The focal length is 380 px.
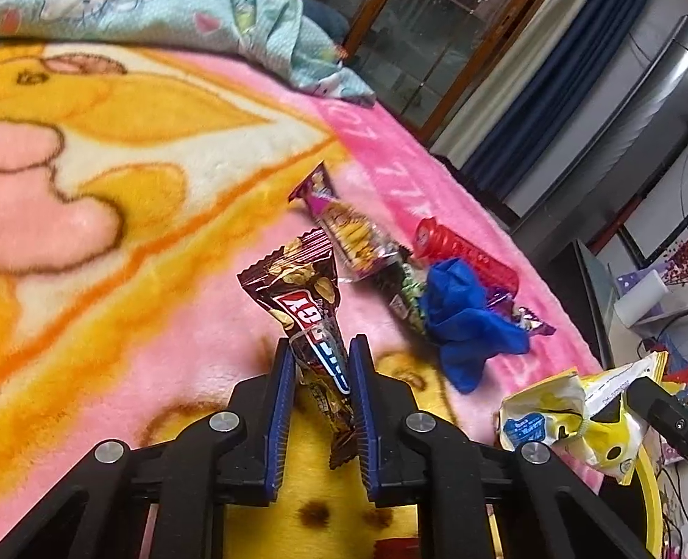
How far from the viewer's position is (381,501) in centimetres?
6.6

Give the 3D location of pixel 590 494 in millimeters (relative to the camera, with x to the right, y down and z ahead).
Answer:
(50, 43, 54)

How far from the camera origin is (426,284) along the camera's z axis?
0.665 feet

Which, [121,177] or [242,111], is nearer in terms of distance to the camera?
[121,177]

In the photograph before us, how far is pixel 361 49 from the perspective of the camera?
2225 mm

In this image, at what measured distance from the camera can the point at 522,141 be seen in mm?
1799

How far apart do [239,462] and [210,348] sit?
8.2cm

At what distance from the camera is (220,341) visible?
0.147m

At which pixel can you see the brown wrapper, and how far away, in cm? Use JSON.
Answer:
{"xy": [300, 289], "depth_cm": 12.0}

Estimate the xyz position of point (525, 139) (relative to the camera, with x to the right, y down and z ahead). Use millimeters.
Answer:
(1010, -752, 1788)

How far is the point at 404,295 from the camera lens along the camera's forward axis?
7.92 inches

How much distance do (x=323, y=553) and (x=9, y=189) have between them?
0.698ft

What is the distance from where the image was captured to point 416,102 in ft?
7.445

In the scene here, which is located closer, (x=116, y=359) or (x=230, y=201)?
(x=116, y=359)

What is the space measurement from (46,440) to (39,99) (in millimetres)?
225

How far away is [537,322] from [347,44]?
96.93 inches

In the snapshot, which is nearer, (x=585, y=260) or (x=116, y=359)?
(x=116, y=359)

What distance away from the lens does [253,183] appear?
0.742 feet
